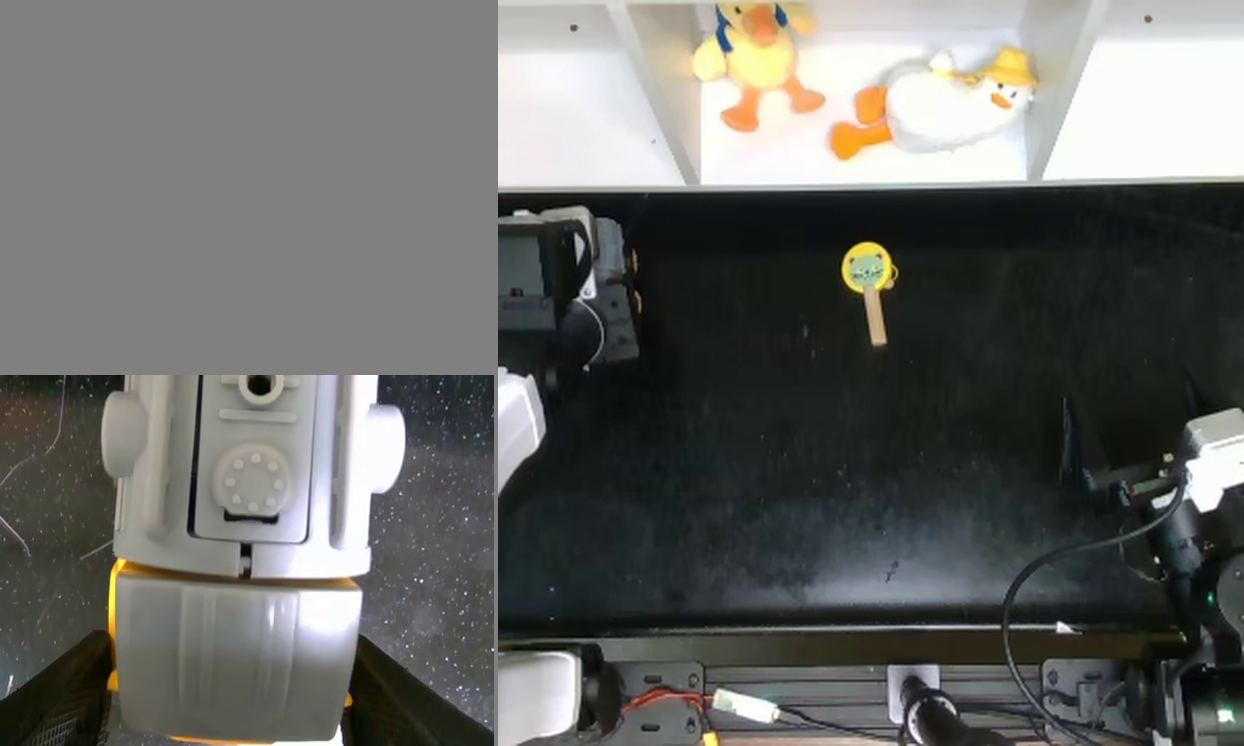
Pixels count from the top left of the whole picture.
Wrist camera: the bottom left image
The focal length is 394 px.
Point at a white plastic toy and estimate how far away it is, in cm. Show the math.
Location: (242, 503)
Edges: (115, 530), (367, 530)
Apparent span = 367 - 115 = 252 px
True span ~ 4.7 cm
Depth = focal length * true span / apparent span = 394 * 4.7 / 252 = 7.3 cm
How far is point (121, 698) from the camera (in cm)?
7.4
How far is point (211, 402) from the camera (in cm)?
7.0
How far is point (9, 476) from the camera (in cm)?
13.0
